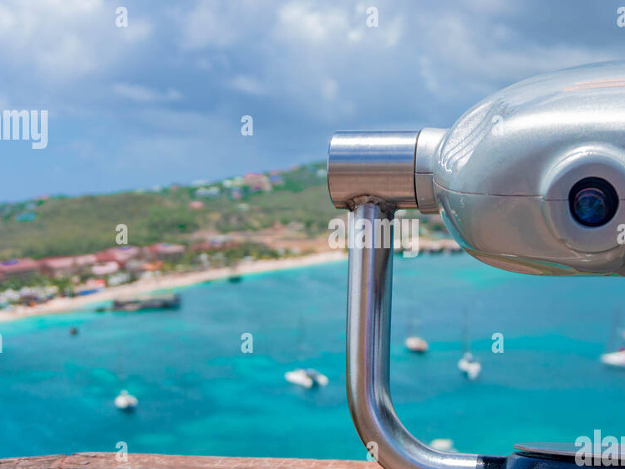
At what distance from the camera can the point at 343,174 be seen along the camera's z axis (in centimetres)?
80

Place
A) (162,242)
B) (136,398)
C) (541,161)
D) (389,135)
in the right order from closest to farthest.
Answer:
1. (541,161)
2. (389,135)
3. (136,398)
4. (162,242)

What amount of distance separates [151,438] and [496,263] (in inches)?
1164

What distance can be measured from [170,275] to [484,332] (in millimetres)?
14491

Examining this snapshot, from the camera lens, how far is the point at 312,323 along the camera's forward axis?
126 feet

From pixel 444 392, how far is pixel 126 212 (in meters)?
15.1

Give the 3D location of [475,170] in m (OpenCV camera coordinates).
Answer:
(0.12, -0.05, 0.66)

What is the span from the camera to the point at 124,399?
31649 mm

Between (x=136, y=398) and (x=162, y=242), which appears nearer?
(x=136, y=398)

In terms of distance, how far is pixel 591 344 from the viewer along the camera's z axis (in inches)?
1378

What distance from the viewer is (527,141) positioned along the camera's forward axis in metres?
0.63

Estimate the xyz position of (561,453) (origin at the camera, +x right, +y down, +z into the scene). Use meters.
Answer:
(0.20, 0.17, 0.68)

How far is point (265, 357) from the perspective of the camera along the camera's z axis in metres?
36.8

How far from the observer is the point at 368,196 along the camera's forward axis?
0.80 metres

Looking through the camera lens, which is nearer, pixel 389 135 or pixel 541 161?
pixel 541 161

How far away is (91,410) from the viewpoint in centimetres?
3162

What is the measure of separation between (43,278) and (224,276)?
8965 millimetres

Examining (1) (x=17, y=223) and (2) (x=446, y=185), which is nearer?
(2) (x=446, y=185)

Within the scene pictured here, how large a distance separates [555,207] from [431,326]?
37023 millimetres

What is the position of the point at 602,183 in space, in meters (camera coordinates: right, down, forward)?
(0.20, -0.04, 0.60)

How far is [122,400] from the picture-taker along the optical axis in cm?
3165

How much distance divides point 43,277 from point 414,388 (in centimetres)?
1514

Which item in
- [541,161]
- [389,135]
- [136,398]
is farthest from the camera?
[136,398]
